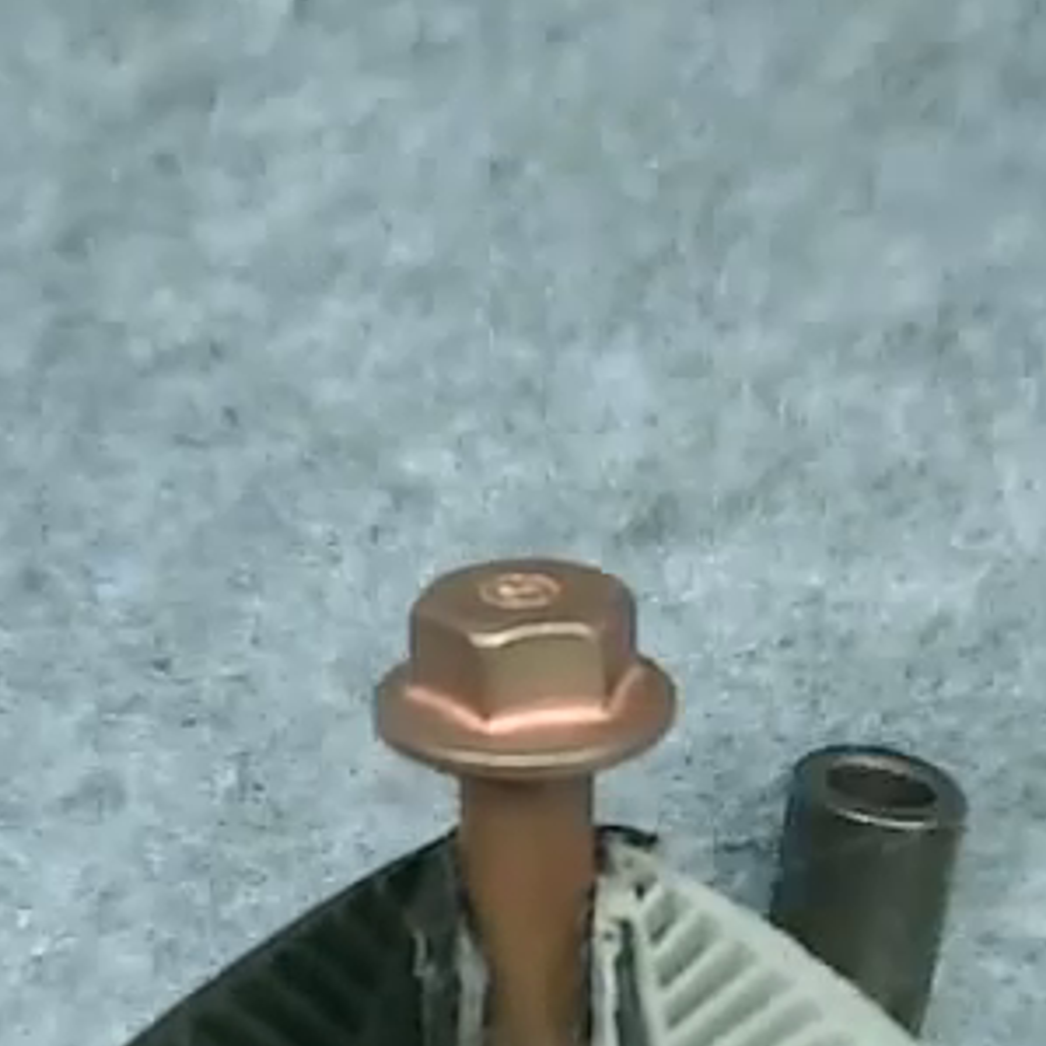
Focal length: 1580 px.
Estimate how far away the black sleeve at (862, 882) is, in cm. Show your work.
Actual span ≈ 1.7 cm
Opposite edges: (776, 866), (948, 899)
Apparent span = √((948 - 776)² + (899 - 866)²) = 175 px
Distance = focal length × actual span / apparent span = 1580 × 1.7 / 175 = 15.3 cm
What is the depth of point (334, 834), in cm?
17.4
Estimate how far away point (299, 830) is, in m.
0.17
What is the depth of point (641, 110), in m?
0.15
